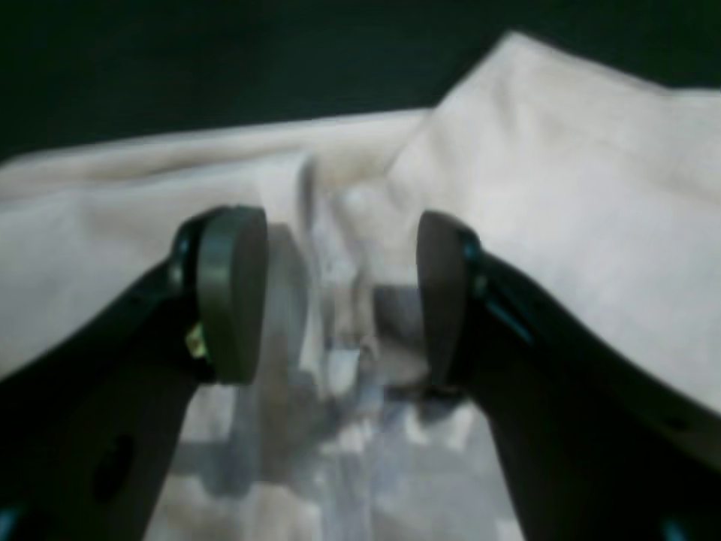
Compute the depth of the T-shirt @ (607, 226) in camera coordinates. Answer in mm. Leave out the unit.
135
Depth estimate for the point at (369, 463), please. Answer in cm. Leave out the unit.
14.3
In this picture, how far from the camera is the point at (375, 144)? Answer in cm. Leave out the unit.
14.8
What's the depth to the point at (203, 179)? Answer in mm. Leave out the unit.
149
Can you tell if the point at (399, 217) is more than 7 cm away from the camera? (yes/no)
yes
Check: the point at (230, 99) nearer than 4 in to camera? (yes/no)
no
